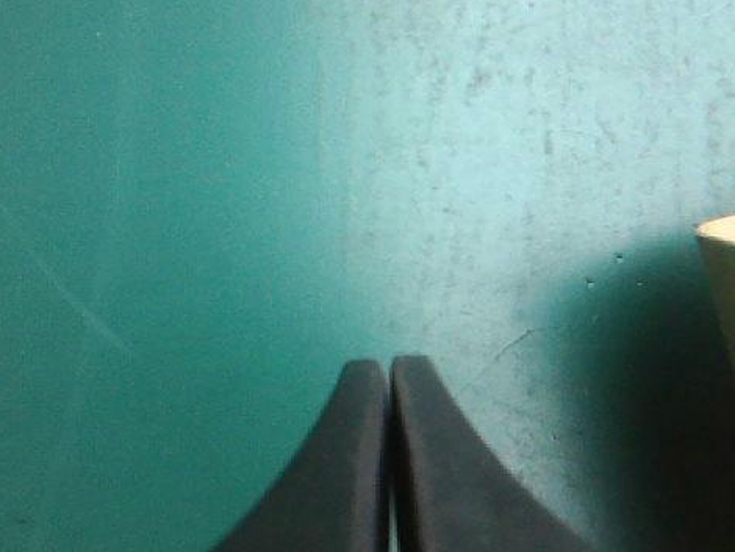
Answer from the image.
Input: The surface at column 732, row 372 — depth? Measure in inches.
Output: Its depth is about 10.4 inches.
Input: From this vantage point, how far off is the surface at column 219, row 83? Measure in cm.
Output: 26.8 centimetres from the camera.
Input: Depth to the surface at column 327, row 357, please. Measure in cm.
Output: 26.5 centimetres or so.
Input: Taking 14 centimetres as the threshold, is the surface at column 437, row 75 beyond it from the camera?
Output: Yes.
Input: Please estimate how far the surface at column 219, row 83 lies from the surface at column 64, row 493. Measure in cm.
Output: ~14.6 centimetres
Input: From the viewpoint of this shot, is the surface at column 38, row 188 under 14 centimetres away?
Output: No.
